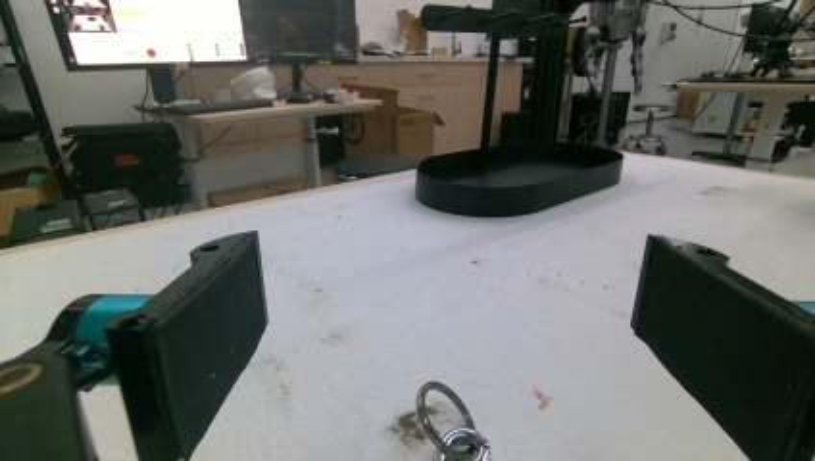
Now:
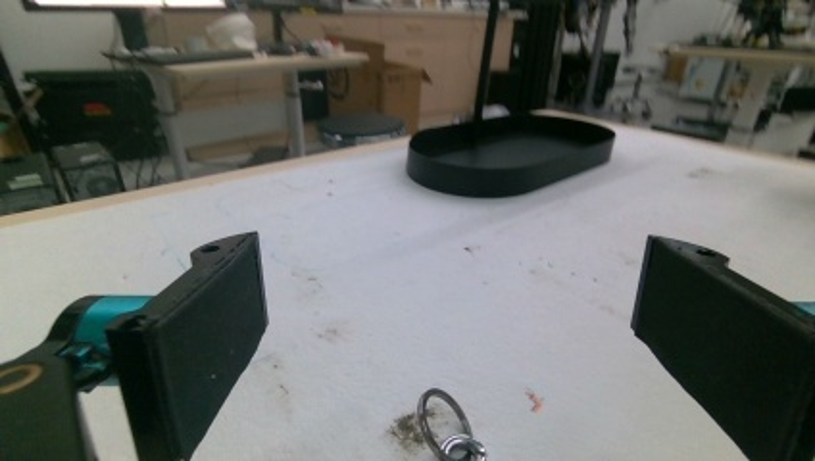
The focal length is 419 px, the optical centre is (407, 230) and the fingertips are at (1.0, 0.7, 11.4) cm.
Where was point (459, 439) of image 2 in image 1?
[461, 433]
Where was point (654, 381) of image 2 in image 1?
[666, 380]
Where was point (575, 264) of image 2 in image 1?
[585, 273]
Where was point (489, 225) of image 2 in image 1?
[496, 241]
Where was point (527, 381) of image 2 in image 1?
[534, 380]
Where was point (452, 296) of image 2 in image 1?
[458, 304]
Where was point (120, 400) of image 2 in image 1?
[119, 399]
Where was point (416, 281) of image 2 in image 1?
[421, 291]
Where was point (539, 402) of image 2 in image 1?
[546, 400]
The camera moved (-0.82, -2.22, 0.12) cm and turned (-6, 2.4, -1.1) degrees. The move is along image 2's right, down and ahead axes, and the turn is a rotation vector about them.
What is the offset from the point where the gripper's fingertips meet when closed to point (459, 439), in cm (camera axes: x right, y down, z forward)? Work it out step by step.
Same point in image 1: (461, 433)
Lens distortion: small
Corrected for the turn = (461, 433) rotated by (6, -2.4, 1.1) degrees = (438, 381)
Shift in y = 381 - 439 = -58 px
Pixels from centre = 381 - 230 = 151 px
Depth = (focal length * move down - pixels from centre * move ahead) / shift = (419 * (-2.22) - 151 * 0.12) / (-58) = (-930.18 - 18.12) / (-58) = -948.3 / (-58) = 16.3 cm
Right of the camera = (x - centre x) * depth / focal length = (459 - 407) * 16.3 / 419 = 2.0 cm
Down from the camera = (y - centre y) * depth / focal length = (439 - 230) * 16.3 / 419 = 8.1 cm
From the fingertips = (right, down, depth) - fingertips = (2.0, 8.1, 16.3) - (1.0, 0.7, 11.4) = (1.0, 7.4, 4.9) cm
Would closing now pinch that exact spot? no
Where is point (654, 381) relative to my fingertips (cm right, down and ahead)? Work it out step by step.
Same point in image 1: (666, 380)
Lens distortion: small
Corrected for the turn = (666, 380) rotated by (6, -2.4, 1.1) degrees = (632, 334)
Shift in y = 334 - 381 = -47 px
Pixels from centre = 334 - 230 = 104 px
Depth = (focal length * move down - pixels from centre * move ahead) / shift = (419 * (-2.22) - 104 * 0.12) / (-47) = (-930.18 - 12.48) / (-47) = -942.66 / (-47) = 20.1 cm
Right of the camera = (x - centre x) * depth / focal length = (654 - 407) * 20.1 / 419 = 11.8 cm
Down from the camera = (y - centre y) * depth / focal length = (381 - 230) * 20.1 / 419 = 7.2 cm
From the fingertips = (right, down, depth) - fingertips = (11.8, 7.2, 20.1) - (1.0, 0.7, 11.4) = (10.8, 6.5, 8.7) cm
Would closing now pinch that exact spot? no
